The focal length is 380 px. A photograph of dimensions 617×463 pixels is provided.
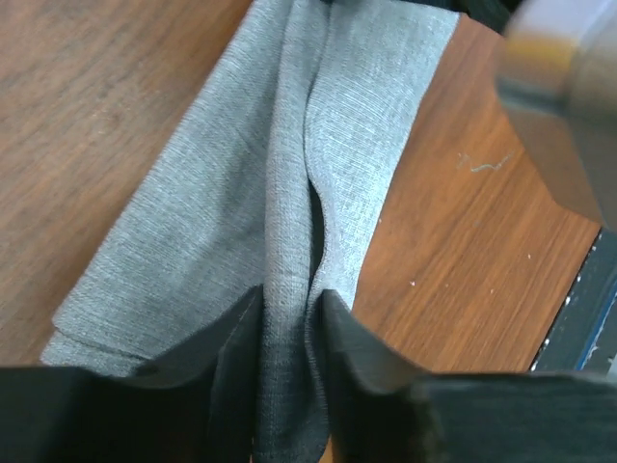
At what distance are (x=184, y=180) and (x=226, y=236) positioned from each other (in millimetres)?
28

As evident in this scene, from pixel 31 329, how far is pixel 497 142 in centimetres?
27.3

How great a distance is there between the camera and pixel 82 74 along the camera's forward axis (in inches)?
5.21

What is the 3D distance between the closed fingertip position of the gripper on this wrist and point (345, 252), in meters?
0.035

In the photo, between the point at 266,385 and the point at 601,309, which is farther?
the point at 601,309

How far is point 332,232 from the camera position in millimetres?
156

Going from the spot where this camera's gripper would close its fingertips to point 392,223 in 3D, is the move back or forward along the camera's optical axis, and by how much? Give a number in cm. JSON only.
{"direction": "forward", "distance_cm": 6.4}

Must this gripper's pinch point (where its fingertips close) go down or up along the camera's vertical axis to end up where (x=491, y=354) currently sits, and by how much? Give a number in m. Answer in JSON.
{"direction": "down", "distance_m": 0.063}

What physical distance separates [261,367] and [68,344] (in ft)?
0.220

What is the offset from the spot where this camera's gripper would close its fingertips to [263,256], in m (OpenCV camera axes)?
(-0.014, -0.015, 0.013)

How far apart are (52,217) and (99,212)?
15mm

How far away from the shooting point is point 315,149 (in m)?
0.159

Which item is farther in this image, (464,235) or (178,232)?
(464,235)

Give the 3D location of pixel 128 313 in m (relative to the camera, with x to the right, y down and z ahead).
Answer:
(-0.068, 0.029, 0.136)

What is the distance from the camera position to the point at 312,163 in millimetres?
156

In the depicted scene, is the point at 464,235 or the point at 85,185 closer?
the point at 85,185

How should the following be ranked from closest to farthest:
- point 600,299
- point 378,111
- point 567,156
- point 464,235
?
point 567,156, point 378,111, point 464,235, point 600,299

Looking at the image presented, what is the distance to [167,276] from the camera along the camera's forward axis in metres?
0.144

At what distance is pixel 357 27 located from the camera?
0.167 metres

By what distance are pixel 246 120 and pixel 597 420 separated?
14.7 centimetres

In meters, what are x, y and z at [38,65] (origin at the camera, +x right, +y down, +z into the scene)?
(-0.094, -0.057, 0.126)

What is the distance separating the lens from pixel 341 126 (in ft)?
0.544

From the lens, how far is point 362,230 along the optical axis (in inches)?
6.95

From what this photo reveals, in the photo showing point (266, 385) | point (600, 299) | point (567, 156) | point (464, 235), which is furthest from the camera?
point (600, 299)

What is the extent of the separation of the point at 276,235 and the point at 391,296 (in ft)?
0.343

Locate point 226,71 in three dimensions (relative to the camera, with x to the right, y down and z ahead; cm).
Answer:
(-3.5, -6.4, 14.8)

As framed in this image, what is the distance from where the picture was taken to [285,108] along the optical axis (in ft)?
0.500
